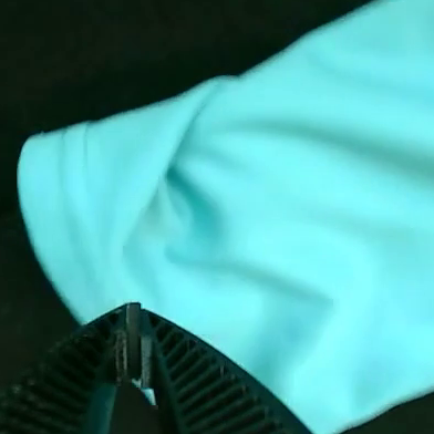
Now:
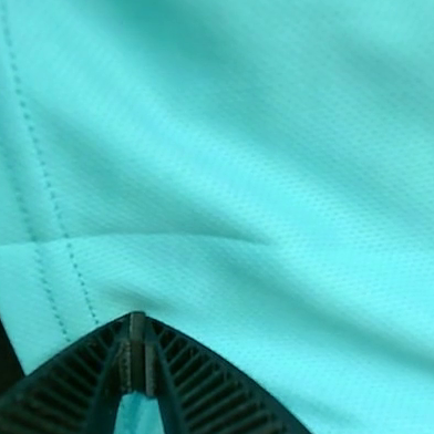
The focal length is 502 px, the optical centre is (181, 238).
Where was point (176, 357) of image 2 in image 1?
on the gripper
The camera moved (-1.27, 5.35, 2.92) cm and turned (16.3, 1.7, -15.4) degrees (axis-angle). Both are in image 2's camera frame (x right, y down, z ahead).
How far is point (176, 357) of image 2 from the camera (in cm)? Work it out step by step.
Same point in image 1: it moves with the camera, so can't triangulate
Depth ≈ 10.5 cm
